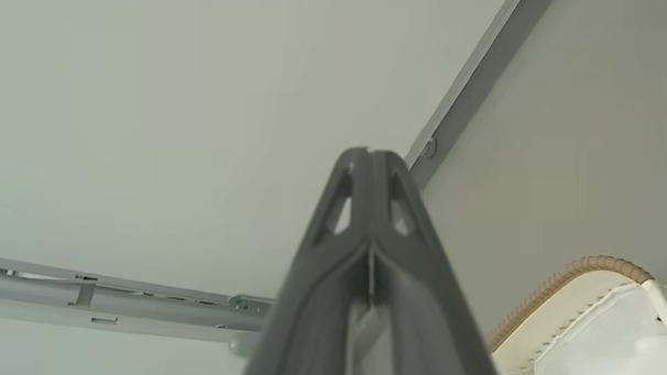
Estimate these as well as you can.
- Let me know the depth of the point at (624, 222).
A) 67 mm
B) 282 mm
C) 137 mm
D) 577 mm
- D)
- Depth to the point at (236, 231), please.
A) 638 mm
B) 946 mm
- B)
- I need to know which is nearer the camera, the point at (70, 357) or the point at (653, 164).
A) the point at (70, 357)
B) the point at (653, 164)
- B)
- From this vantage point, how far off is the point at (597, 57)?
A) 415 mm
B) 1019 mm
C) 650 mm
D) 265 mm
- C)
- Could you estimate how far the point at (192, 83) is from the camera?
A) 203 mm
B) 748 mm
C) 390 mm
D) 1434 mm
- B)
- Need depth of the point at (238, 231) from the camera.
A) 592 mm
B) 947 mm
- B)
